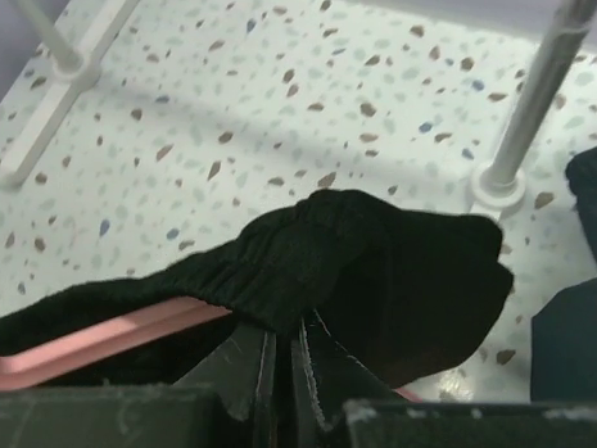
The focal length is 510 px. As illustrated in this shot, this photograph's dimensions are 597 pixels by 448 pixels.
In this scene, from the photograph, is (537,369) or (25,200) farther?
(25,200)

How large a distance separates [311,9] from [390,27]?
0.362 feet

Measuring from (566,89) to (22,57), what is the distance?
29.12 inches

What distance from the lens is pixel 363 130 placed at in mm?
595

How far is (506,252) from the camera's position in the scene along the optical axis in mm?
516

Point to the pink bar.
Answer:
(60, 349)

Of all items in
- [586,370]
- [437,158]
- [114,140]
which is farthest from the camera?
[114,140]

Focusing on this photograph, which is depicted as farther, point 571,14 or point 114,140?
point 114,140

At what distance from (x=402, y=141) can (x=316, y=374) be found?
0.525m

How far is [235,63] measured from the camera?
662 mm

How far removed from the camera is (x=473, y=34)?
62.3cm

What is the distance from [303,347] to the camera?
0.098 metres

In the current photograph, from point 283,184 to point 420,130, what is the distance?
169 mm

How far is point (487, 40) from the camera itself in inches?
24.26

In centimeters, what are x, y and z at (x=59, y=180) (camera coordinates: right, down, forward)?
(-30.4, -5.5, 63.6)

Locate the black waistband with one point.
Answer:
(381, 259)

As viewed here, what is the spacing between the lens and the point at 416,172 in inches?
22.25

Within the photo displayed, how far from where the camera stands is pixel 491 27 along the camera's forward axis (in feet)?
2.043

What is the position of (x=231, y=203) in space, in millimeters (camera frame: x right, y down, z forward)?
(-77, -23, 586)
